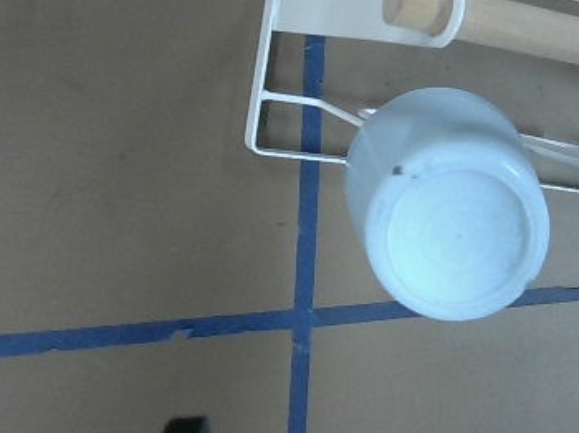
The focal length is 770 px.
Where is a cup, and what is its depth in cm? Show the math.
Pixel: (442, 189)
Opposite edges: (360, 241), (531, 168)
Apparent span = √((531 - 360)² + (241 - 168)²) = 186 px
Physical span ≈ 5.7 cm
Distance = focal length × physical span / apparent span = 770 × 5.7 / 186 = 23.6 cm
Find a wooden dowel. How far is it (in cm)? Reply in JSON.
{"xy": [417, 4], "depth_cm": 19.5}
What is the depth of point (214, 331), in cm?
36.9
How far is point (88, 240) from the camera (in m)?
0.34
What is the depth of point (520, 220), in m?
0.23
